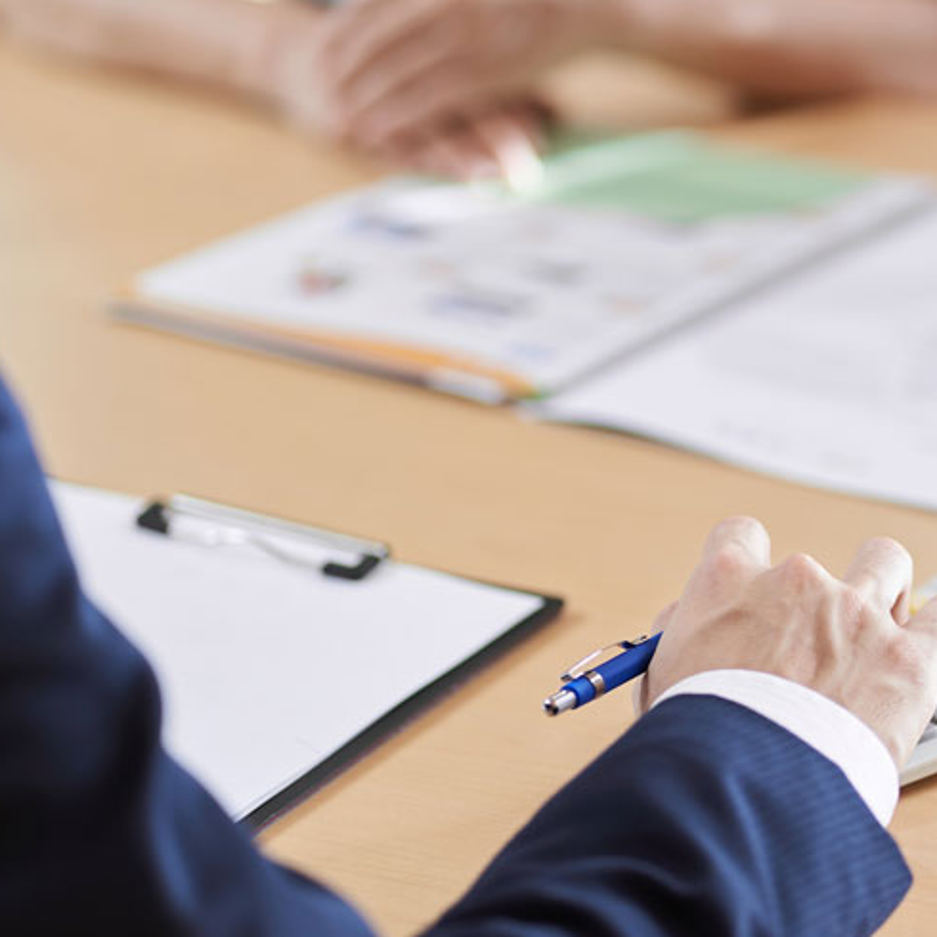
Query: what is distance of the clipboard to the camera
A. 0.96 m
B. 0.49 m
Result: A.
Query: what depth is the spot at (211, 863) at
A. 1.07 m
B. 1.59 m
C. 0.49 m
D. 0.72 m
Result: D.
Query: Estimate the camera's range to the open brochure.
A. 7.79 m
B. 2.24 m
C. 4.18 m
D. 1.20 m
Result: D.
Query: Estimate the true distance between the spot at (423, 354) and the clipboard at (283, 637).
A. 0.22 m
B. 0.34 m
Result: A.
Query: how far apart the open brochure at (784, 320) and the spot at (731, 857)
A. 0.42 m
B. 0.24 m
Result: A.
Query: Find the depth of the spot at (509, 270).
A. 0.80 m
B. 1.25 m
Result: B.
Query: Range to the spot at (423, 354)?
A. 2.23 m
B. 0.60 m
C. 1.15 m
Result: C.
